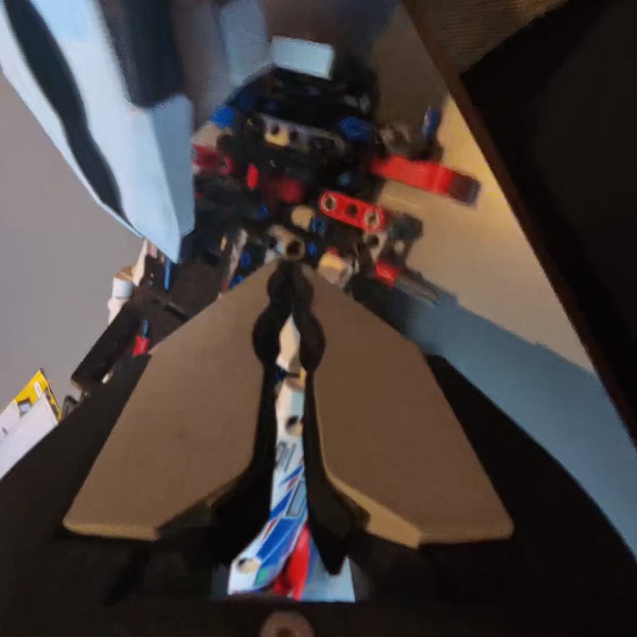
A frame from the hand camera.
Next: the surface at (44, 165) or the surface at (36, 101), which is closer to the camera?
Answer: The surface at (36, 101)
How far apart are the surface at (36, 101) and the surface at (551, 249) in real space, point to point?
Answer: 224 millimeters
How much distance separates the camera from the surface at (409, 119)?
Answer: 163 millimeters
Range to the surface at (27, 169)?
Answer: 291 millimeters
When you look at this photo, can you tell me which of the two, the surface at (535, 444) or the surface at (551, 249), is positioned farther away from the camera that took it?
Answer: The surface at (551, 249)
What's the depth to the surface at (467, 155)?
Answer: 156 millimeters
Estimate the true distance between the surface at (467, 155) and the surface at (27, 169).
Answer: 275 millimeters
